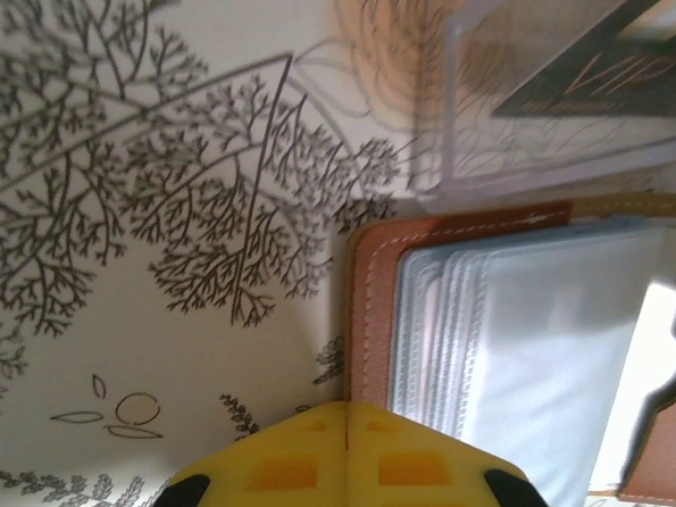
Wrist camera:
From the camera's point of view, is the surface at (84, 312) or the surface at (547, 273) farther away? For the surface at (547, 273) versus the surface at (84, 312), the deeper object is the surface at (547, 273).
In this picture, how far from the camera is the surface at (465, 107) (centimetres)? Along the camera's viewing axis, the surface at (465, 107) is 8.7cm out.
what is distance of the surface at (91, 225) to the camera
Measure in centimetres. In camera coordinates, the surface at (91, 225) has a depth of 6.8cm.
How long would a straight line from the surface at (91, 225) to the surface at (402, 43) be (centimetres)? A string stretched from the surface at (91, 225) to the surface at (402, 43) would measure 6.0cm.
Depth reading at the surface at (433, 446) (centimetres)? The distance from the camera to the surface at (433, 446) is 7.1cm.
